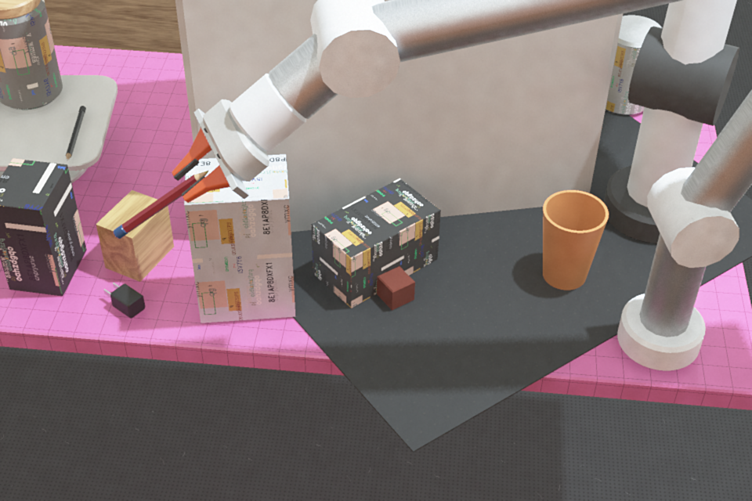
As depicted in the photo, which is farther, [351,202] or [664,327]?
[351,202]

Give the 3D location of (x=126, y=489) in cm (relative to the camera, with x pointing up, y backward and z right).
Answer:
(-45.0, -208.9, -47.0)

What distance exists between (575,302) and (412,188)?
0.710 feet

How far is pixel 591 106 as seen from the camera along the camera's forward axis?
1225 millimetres

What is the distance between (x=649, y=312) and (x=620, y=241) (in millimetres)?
178

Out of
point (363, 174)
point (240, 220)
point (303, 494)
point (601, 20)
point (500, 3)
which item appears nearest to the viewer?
point (500, 3)

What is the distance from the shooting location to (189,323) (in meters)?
1.174

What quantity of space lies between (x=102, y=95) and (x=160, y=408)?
1015 mm

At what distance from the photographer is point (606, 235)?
1280 millimetres

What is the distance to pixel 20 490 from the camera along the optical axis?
2085 millimetres

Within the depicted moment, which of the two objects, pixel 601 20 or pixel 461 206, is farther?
pixel 461 206

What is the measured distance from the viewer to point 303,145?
1.196m

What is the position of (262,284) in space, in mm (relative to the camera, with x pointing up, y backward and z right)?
(-35, -1142, -117)

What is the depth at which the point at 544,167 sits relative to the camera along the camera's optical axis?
1275 millimetres

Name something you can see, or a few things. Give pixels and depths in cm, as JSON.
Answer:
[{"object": "pencil", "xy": [157, 206], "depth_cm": 93.2}, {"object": "cup", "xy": [569, 245], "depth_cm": 115.9}]

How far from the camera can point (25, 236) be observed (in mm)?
1146

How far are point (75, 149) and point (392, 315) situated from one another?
16.50 inches

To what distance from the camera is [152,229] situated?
1206 mm
